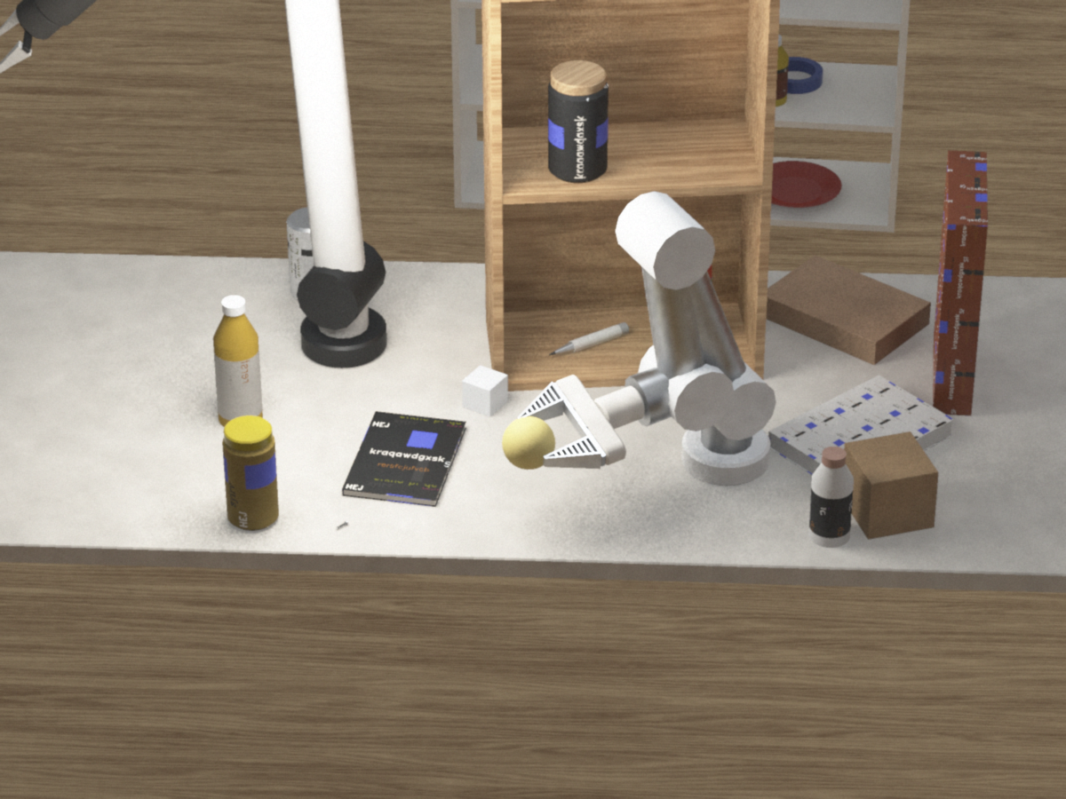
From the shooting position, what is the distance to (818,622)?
535.6 cm

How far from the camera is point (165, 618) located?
211.40 inches

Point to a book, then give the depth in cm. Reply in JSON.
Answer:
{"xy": [404, 459], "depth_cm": 433.5}

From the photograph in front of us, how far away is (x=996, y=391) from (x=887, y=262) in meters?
1.793

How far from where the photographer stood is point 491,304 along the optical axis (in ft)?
14.603

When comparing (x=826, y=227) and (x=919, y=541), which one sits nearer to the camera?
(x=919, y=541)

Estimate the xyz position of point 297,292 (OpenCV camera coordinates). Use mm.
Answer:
(-317, -144, 4492)

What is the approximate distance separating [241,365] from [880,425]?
2.748 feet

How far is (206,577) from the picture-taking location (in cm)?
545.9

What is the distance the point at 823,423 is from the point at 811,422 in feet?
0.050

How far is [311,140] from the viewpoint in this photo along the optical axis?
4.366 metres

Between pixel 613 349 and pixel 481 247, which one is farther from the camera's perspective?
pixel 481 247

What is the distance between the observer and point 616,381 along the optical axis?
14.721 feet

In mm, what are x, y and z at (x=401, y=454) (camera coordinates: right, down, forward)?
(-171, 71, 4345)

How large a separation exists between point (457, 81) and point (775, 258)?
0.681 m

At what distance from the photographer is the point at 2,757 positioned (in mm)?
5086

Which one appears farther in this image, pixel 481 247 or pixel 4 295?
pixel 481 247

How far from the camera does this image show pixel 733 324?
15.074 ft
